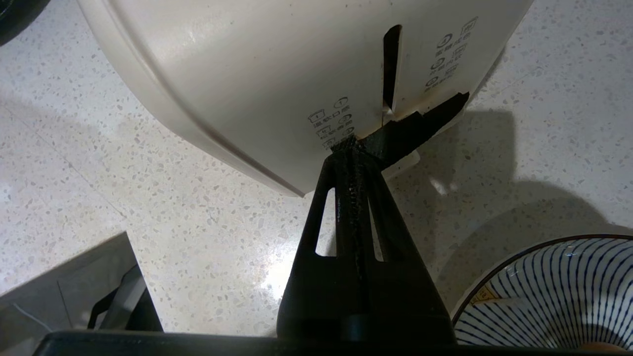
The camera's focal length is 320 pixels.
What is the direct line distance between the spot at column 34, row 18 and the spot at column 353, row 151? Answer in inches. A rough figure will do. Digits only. 13
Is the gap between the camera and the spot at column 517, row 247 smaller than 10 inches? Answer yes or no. Yes.
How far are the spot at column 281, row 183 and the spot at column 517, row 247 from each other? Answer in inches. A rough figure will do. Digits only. 7
